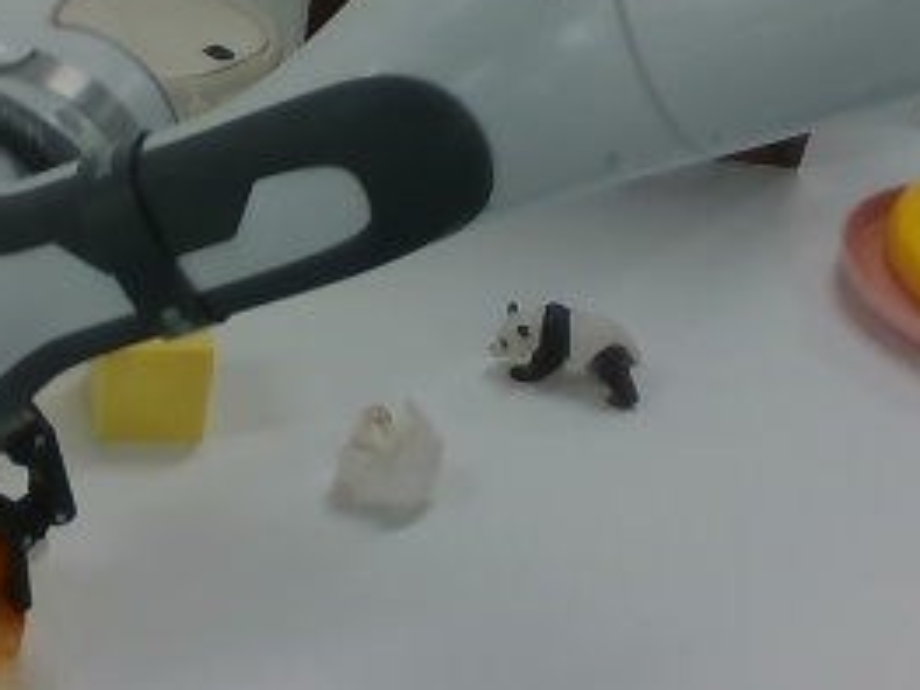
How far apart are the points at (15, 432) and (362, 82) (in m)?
0.362
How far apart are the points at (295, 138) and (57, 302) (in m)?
0.101
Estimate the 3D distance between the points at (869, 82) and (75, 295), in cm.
24.9
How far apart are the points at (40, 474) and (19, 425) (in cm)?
2.5
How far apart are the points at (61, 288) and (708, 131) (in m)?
0.206
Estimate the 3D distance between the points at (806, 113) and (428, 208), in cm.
11.3
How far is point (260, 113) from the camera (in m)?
0.648
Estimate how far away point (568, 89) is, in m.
0.629
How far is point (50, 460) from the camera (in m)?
0.952
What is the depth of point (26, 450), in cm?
95.2
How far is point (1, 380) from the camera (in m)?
0.708
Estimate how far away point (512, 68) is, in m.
0.629
